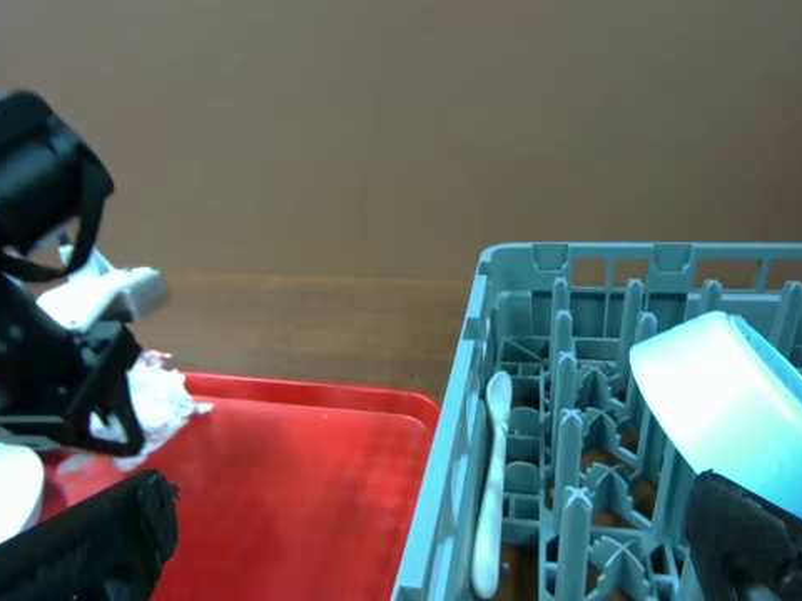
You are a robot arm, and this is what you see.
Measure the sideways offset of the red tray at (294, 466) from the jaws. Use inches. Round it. left by 4
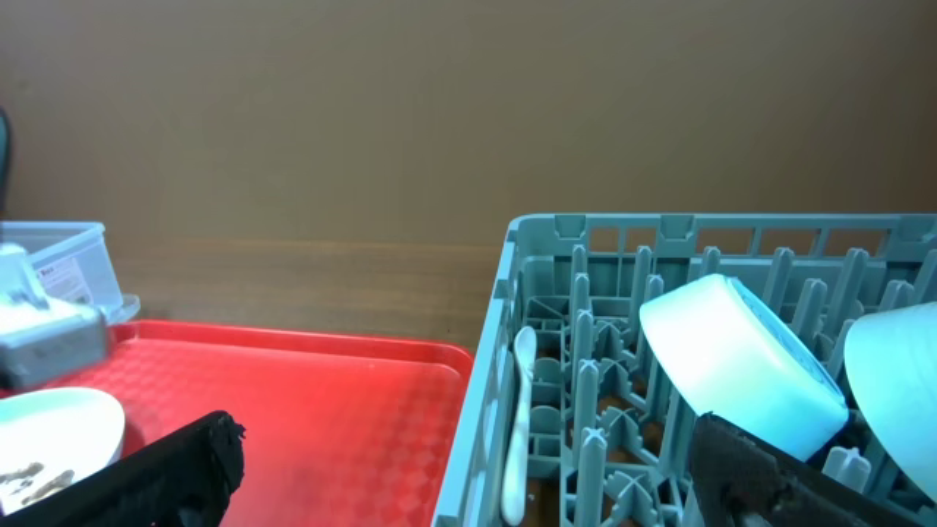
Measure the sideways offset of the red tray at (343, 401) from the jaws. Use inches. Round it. left by 4
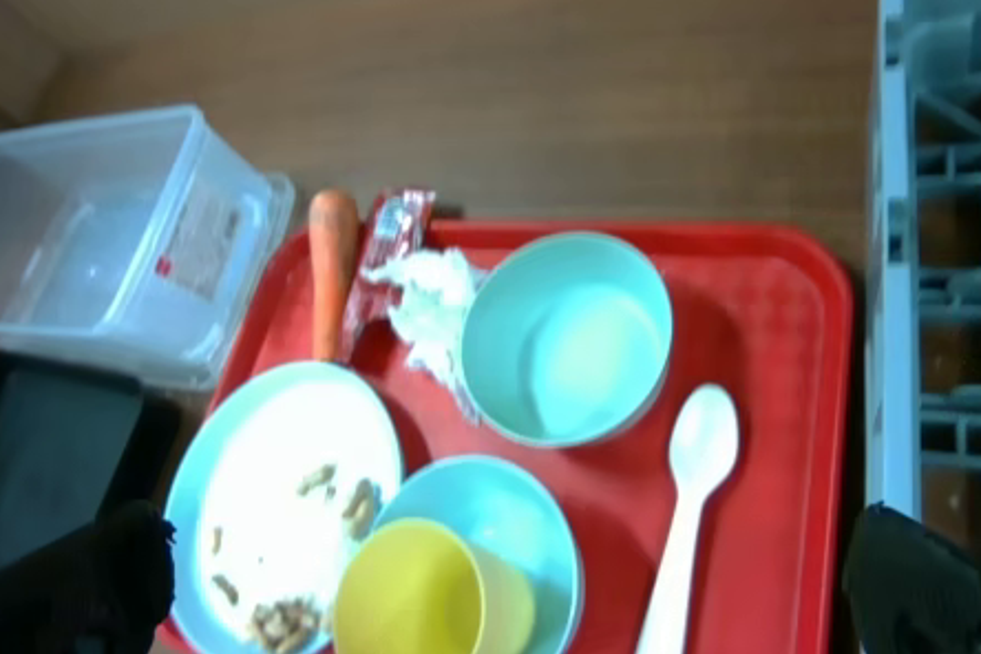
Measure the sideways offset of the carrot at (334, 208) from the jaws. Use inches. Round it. left by 5
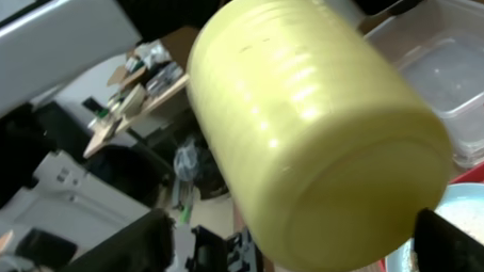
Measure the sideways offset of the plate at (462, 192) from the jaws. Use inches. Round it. right by 9
